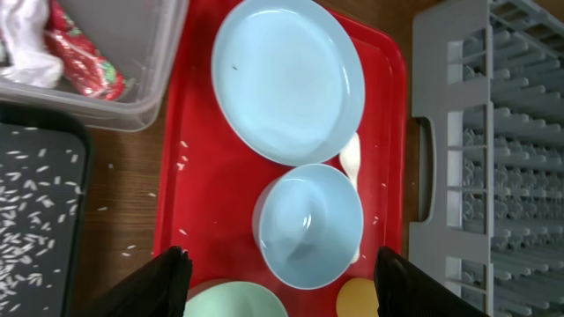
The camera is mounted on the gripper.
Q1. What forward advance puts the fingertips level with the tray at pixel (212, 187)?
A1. 16.4 centimeters more.

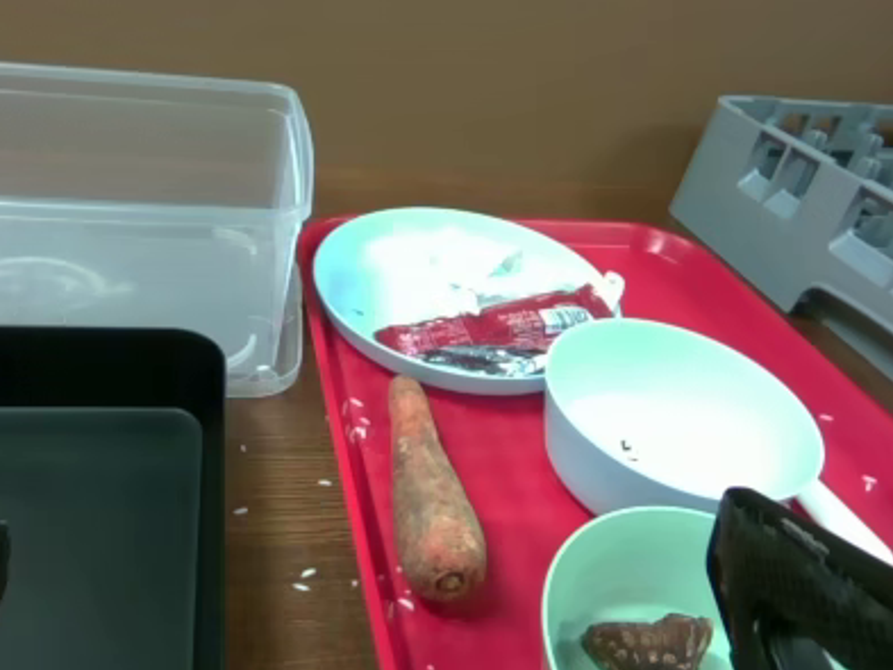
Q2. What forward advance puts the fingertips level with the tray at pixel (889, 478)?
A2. 21.1 centimeters more.

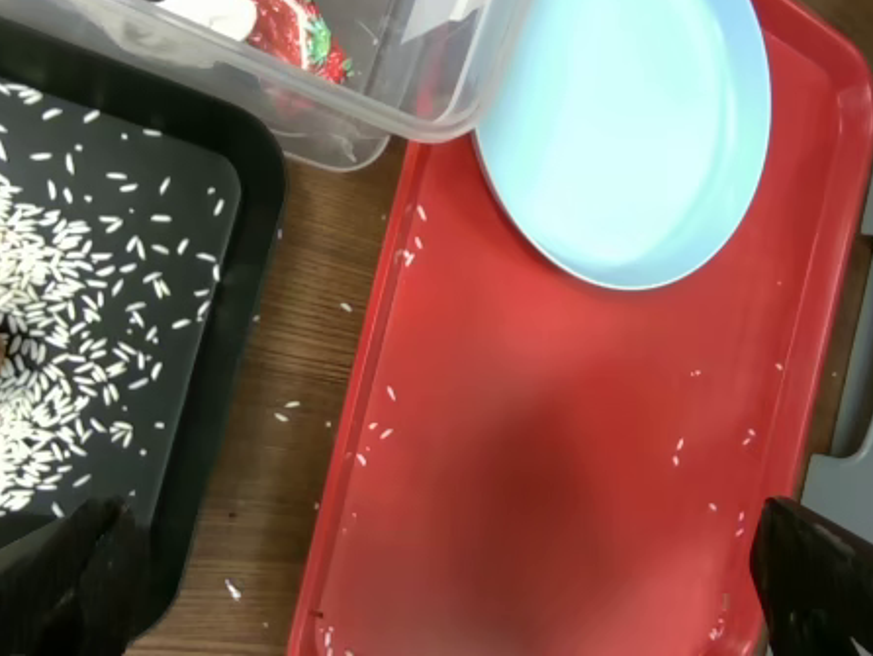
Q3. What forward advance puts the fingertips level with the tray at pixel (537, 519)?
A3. 17.3 centimeters more.

